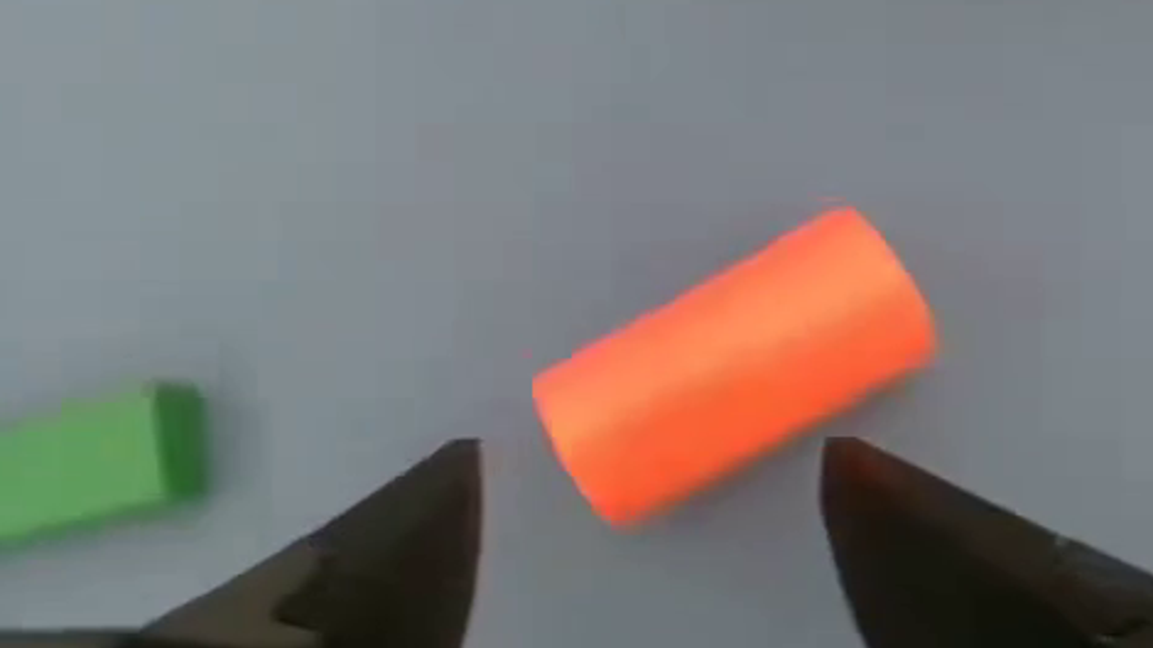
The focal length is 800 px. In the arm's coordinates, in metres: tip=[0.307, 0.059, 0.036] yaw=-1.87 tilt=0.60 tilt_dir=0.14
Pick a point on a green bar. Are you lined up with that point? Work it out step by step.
Green bar: pixel (28, 472)
Where the gripper would land if it went straight down: (675, 469)
Offset right in the picture ≈ -0.144 m
Offset up in the picture ≈ -0.001 m
Picture right, in the arm's axes = (cos(yaw), sin(yaw)) = (cos(-1.87), sin(-1.87)) = (-0.295, -0.956)
Picture up, in the arm's axes = (-sin(yaw), cos(yaw)) = (0.956, -0.295)
Move = offset right × picture right + offset up × picture up = -0.144 × (-0.295, -0.956) + (-0.001) × (0.956, -0.295) = (0.042, 0.138) m
Goal = tip + move = (0.307, 0.059) + (0.042, 0.138) = (0.349, 0.197) m
Length of the move = √(0.042² + 0.138²) = 0.144 m
Lined up (within 0.02 m)? 0.144 ≥ 0.02, so no
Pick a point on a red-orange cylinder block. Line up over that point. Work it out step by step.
Red-orange cylinder block: pixel (734, 366)
Where the gripper would land if it went straight down: (675, 469)
Offset right in the picture ≈ 0.011 m
Offset up in the picture ≈ 0.017 m
Picture right, in the arm's axes = (cos(yaw), sin(yaw)) = (cos(-1.87), sin(-1.87)) = (-0.295, -0.956)
Picture up, in the arm's axes = (-sin(yaw), cos(yaw)) = (0.956, -0.295)
Move = offset right × picture right + offset up × picture up = 0.011 × (-0.295, -0.956) + 0.017 × (0.956, -0.295) = (0.013, -0.016) m
Goal = tip + move = (0.307, 0.059) + (0.013, -0.016) = (0.320, 0.043) m
Length of the move = √(0.013² + (-0.016)²) = 0.021 m
Lined up before the move (within 0.02 m)? 0.021 ≥ 0.02, so no
